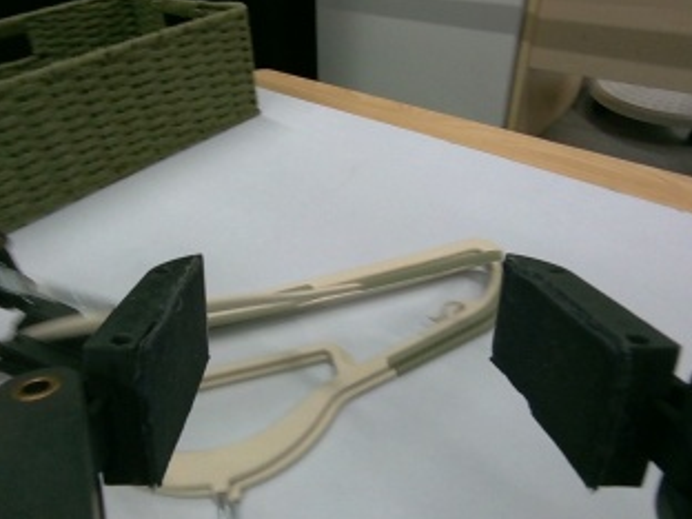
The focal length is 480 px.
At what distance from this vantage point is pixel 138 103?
0.45 metres

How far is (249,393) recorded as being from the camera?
0.27 m

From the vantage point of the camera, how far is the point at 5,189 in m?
0.39

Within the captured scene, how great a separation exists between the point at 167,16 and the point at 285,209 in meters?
0.39

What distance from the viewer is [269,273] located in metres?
0.35

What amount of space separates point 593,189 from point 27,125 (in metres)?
0.47

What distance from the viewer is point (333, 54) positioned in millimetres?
1841

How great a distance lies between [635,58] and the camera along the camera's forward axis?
127.5 cm

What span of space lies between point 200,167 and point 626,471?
0.46 meters

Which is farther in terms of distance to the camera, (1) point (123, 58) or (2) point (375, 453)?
(1) point (123, 58)

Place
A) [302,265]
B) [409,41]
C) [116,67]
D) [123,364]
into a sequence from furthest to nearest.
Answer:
[409,41], [116,67], [302,265], [123,364]

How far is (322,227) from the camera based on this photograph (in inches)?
15.40

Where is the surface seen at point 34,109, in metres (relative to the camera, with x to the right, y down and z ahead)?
(-0.259, -0.125, 0.380)

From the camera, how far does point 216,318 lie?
0.31 metres

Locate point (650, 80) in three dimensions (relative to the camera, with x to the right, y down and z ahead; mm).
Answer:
(772, -454, 1276)

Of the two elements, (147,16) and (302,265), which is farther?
(147,16)

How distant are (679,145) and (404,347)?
1.78m

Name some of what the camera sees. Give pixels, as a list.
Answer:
- hangers (373,282)
